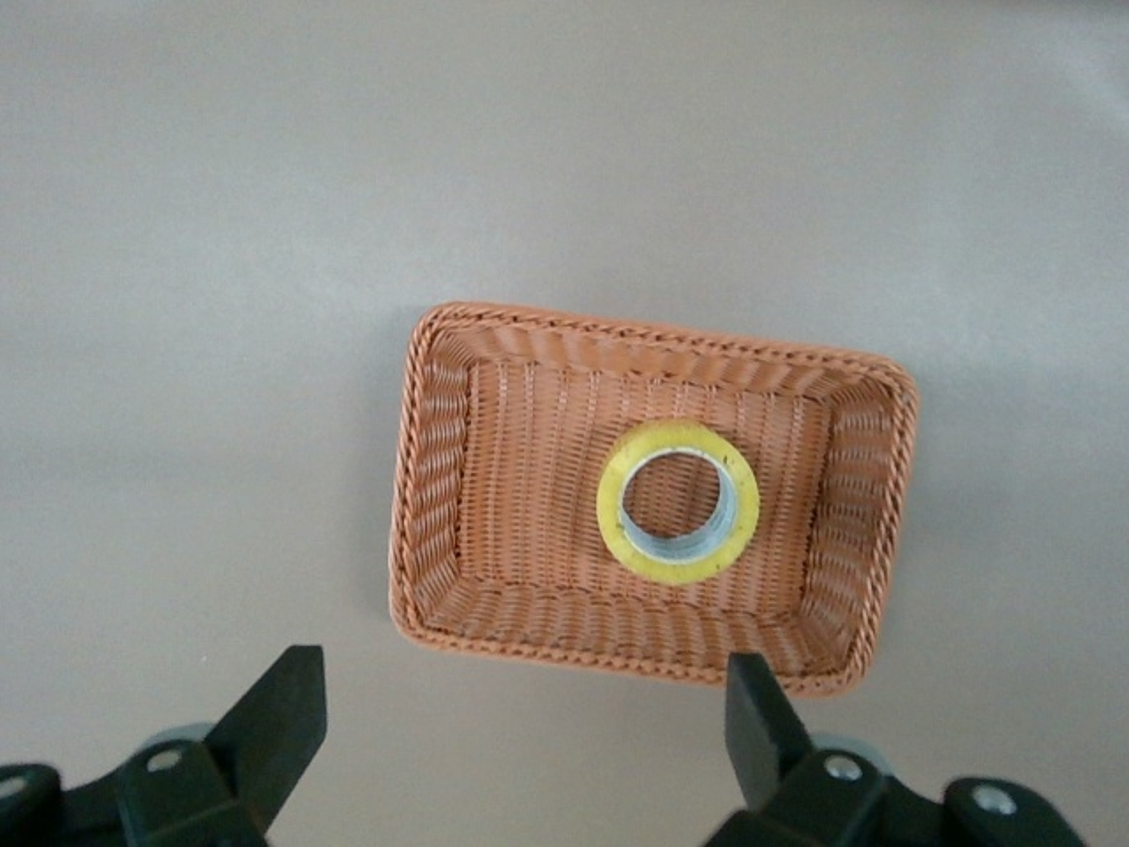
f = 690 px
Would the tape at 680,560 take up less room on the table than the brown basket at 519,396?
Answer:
yes
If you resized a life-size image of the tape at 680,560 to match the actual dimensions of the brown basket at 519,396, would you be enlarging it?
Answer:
yes
